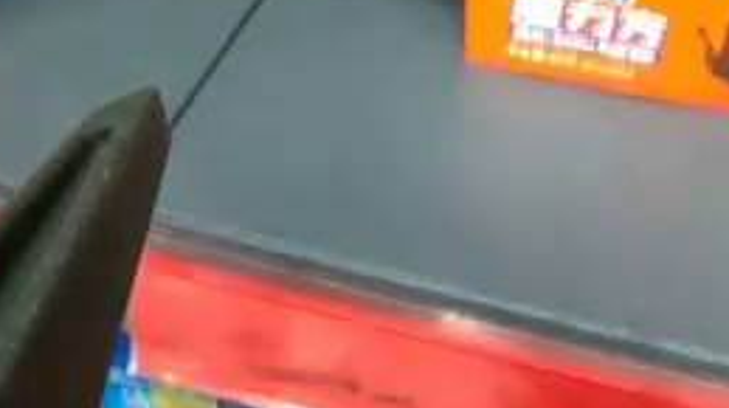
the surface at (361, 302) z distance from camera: 0.254 meters
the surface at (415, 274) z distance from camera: 0.257 meters
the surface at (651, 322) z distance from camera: 0.242 meters
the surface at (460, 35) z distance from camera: 0.319 meters
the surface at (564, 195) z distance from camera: 0.271 meters
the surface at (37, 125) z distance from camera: 0.303 meters
